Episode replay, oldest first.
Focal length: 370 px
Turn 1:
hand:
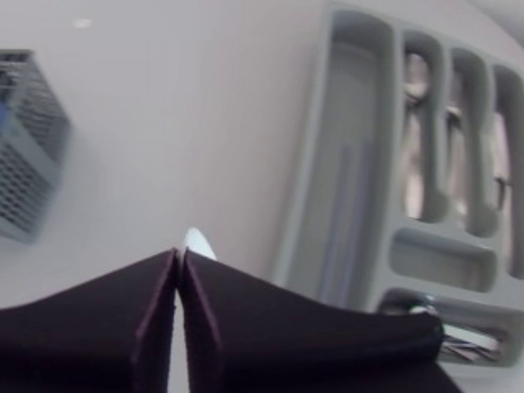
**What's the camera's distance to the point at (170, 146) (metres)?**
0.363 metres

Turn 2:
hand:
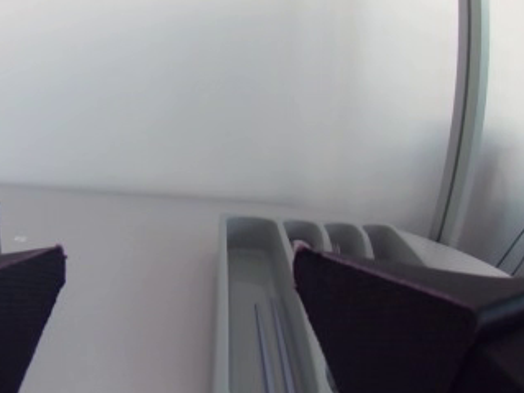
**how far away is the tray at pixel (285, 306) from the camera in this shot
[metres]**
0.425 metres

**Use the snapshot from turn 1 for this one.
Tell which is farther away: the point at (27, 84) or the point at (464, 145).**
the point at (464, 145)

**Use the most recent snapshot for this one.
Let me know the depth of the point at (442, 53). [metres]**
0.845 metres

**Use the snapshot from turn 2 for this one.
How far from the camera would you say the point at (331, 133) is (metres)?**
0.839 metres

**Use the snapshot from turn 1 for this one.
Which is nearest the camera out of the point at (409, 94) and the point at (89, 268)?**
the point at (89, 268)

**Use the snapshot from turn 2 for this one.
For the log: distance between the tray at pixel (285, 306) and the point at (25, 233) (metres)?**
0.405 metres

